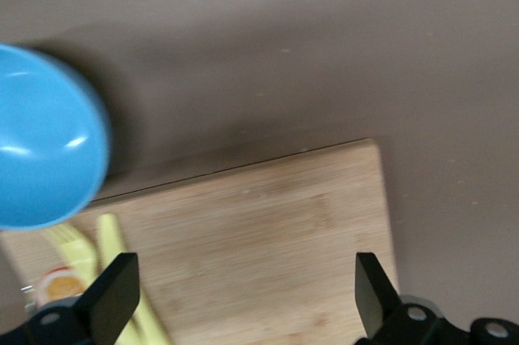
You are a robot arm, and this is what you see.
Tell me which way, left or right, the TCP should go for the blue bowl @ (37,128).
left
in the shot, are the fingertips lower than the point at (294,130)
yes
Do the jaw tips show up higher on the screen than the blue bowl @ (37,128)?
no
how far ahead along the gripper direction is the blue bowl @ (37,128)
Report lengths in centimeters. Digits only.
12.1
